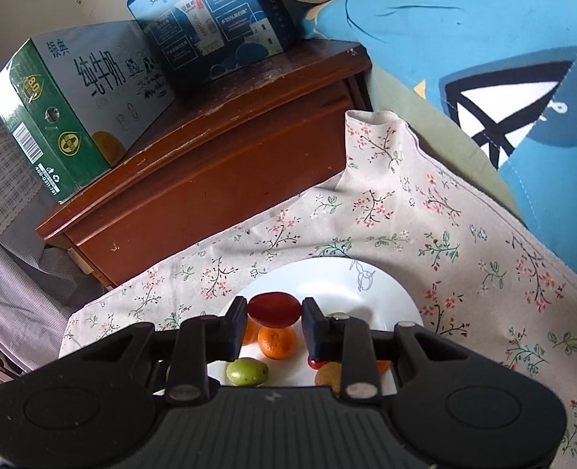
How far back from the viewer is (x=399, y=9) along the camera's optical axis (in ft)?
0.540

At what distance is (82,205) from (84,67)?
0.592 feet

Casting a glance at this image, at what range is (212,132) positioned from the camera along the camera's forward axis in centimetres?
29.9

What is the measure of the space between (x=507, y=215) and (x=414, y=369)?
146 millimetres

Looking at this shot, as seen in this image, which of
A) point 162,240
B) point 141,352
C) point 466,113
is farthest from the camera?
point 162,240

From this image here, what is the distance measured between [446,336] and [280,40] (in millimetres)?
467

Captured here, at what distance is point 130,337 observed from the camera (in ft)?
0.258

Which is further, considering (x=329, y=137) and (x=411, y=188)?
(x=329, y=137)

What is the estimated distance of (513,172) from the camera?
0.135 meters

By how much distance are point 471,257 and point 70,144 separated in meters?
0.428

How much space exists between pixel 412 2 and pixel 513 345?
0.254 m

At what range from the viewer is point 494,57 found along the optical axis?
10.9cm

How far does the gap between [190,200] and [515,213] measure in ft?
1.122

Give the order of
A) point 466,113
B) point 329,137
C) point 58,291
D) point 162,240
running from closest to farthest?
1. point 466,113
2. point 329,137
3. point 162,240
4. point 58,291

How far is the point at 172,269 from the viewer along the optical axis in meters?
0.393

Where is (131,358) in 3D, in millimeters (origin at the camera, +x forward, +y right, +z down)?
(65, -40, 32)

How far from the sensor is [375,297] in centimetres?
24.8

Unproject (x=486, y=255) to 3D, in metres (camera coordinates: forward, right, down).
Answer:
(0.200, 0.156, 0.017)

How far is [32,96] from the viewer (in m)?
0.219

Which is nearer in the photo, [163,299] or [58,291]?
[163,299]

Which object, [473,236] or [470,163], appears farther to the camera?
[473,236]

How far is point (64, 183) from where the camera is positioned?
29.7 cm

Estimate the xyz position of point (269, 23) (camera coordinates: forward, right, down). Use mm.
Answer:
(392, -25, -335)
